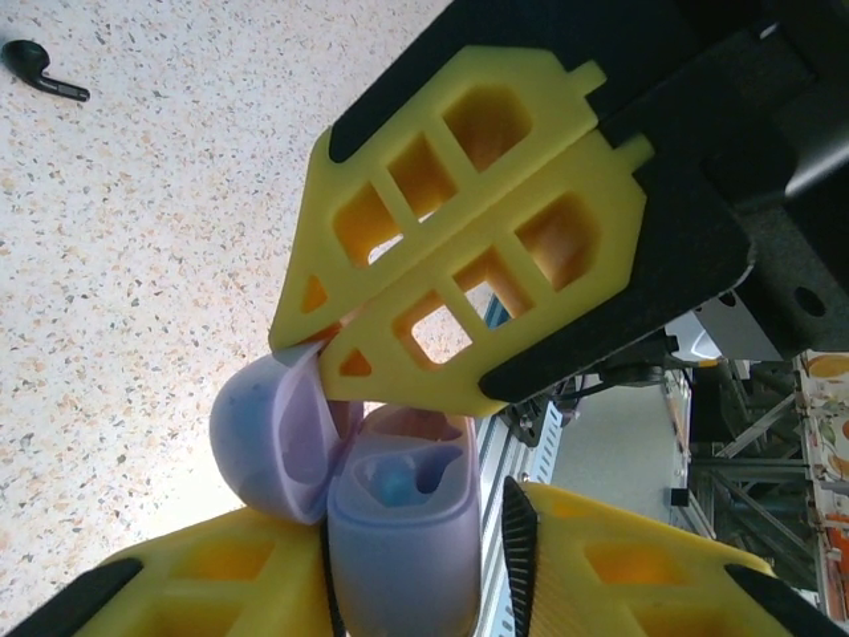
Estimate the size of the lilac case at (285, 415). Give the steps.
Real size ≈ 2.5 cm
Opposite edges: (249, 506), (315, 344)
Apparent size = √((315 - 249)² + (506 - 344)²) = 175 px
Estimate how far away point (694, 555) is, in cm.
6.5
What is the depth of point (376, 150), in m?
0.076
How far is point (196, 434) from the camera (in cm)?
25.5
